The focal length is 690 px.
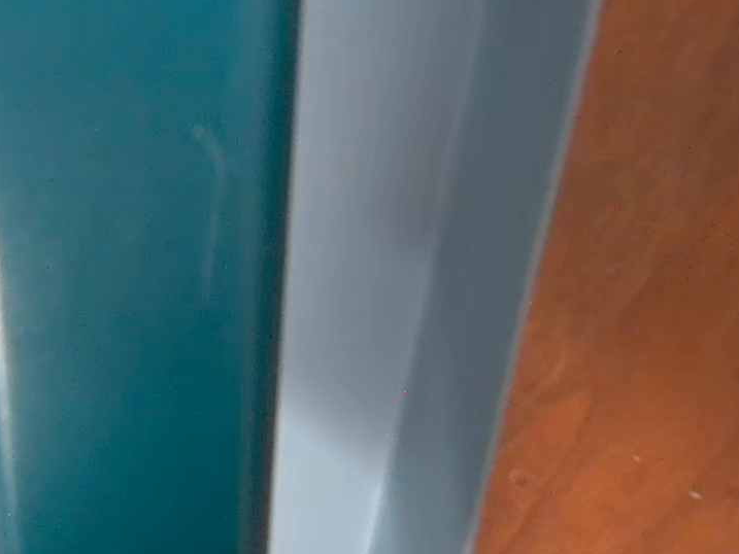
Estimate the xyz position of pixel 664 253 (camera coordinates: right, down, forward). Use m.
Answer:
(0.056, -0.004, 0.165)

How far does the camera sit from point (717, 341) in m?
0.167

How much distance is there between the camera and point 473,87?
0.158m

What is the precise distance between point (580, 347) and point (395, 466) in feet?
0.148

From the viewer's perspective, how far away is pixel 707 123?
163mm

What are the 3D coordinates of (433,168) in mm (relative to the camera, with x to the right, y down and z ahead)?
(12, -21, 160)

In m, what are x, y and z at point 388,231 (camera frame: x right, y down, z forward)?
(0.003, -0.009, 0.160)

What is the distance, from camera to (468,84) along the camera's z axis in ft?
0.519

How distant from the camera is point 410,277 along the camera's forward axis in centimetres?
16.2

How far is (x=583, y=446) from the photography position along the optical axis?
16.8 centimetres

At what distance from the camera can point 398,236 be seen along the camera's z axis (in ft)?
0.527

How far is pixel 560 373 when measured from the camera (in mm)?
167

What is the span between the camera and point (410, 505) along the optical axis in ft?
0.525

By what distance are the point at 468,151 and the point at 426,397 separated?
4.9cm

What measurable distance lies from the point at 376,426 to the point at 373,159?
0.184 feet
